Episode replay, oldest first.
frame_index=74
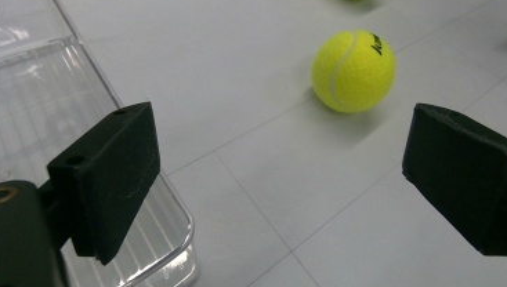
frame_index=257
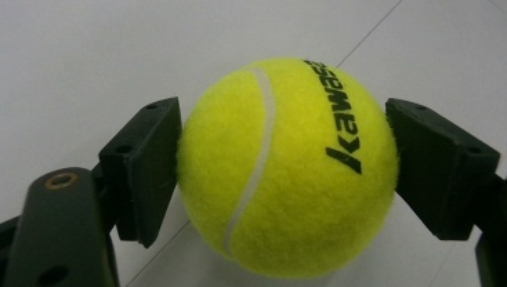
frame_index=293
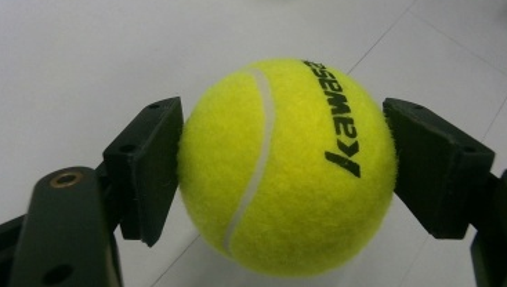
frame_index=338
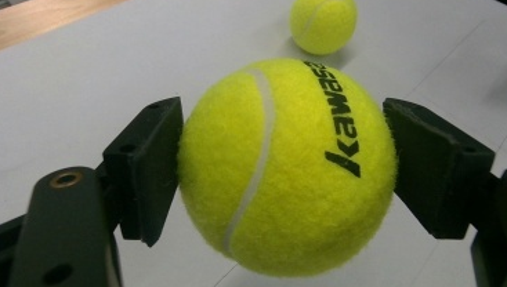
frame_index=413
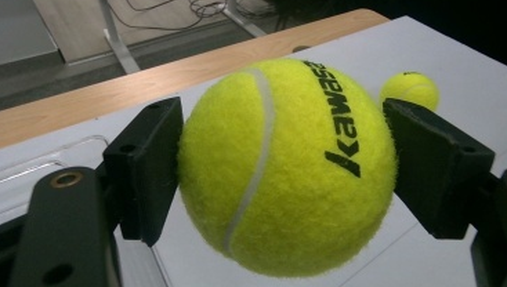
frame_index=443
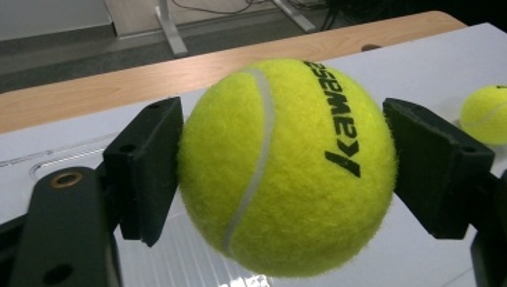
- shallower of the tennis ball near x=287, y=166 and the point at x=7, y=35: tennis ball near x=287, y=166
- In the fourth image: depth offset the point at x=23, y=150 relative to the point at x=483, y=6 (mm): -165
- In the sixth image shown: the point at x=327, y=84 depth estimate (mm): 67
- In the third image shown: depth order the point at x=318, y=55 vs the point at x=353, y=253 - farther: point at x=318, y=55
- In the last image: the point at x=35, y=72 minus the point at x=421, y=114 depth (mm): 1329
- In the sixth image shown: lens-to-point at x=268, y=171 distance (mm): 60
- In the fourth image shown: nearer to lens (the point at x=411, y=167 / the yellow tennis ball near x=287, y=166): yellow tennis ball near x=287, y=166
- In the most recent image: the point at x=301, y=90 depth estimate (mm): 65
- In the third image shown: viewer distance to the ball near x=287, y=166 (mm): 59
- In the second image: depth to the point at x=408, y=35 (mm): 161
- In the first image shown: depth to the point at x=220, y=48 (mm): 294
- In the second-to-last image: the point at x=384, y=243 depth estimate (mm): 264
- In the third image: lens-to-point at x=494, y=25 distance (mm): 229
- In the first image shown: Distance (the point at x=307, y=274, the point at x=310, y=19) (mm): 272
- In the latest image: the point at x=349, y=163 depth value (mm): 60
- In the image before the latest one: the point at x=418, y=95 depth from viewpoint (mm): 330
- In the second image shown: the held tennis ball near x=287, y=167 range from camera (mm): 62
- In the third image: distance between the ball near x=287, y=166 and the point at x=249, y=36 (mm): 161
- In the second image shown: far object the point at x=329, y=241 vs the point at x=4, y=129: point at x=4, y=129
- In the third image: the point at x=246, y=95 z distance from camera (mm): 66
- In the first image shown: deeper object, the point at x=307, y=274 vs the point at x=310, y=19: point at x=310, y=19
